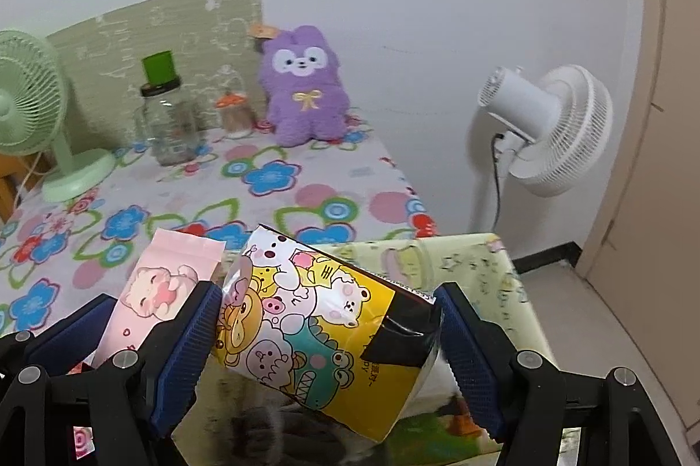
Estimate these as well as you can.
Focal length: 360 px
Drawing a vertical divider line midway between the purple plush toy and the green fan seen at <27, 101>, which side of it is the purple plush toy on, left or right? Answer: Right
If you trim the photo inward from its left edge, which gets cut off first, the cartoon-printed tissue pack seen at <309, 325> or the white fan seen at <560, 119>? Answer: The cartoon-printed tissue pack
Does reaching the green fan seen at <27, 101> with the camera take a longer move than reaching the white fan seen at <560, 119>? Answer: No
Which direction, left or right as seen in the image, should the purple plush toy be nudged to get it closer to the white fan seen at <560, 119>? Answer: Right
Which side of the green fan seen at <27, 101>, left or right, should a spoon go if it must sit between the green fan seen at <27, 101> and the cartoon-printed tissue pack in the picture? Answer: Right
